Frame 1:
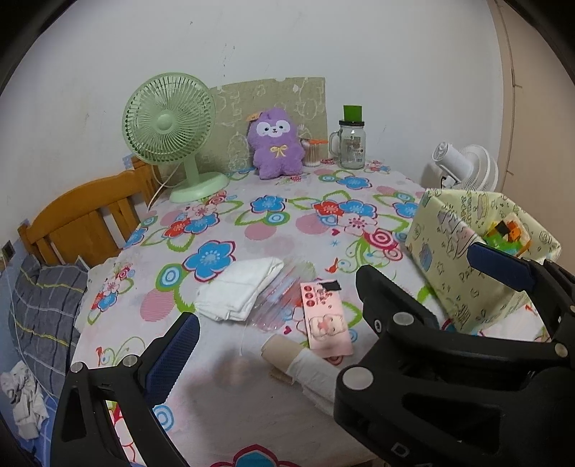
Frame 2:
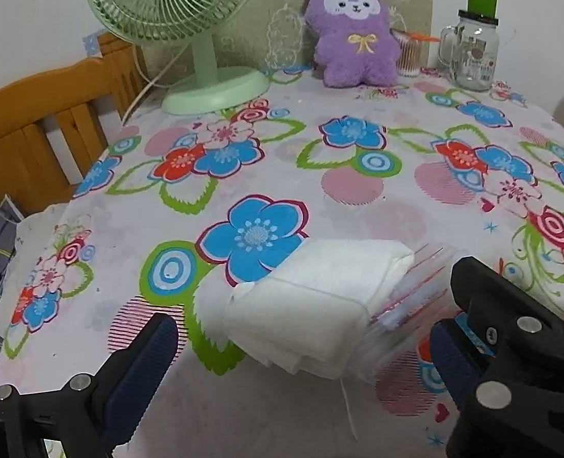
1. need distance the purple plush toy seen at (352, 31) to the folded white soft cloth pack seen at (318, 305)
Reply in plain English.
I get 16.6 inches.
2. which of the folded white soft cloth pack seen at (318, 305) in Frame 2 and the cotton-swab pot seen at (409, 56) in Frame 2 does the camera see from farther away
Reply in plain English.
It would be the cotton-swab pot.
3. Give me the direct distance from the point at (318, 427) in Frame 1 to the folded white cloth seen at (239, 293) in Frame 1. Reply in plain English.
They're about 5.5 inches apart.
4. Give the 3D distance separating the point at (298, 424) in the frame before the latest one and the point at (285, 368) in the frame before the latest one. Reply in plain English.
I'd say 2.1 inches.
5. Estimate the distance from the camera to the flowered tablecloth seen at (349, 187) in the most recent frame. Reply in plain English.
I'd estimate 10.2 inches.
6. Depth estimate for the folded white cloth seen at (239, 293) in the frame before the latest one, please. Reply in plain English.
It's about 8.0 inches away.
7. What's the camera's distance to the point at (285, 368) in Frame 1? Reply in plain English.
Close to 6.8 inches.
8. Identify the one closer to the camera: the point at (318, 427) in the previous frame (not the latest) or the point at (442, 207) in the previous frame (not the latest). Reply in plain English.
I'd say the point at (318, 427) in the previous frame (not the latest).
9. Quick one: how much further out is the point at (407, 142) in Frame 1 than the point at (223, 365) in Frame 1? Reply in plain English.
It's 19.9 inches deeper.
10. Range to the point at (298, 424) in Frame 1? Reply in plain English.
That's 5.4 inches.
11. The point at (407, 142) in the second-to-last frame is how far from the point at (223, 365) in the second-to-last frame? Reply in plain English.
My estimate is 35.1 inches.
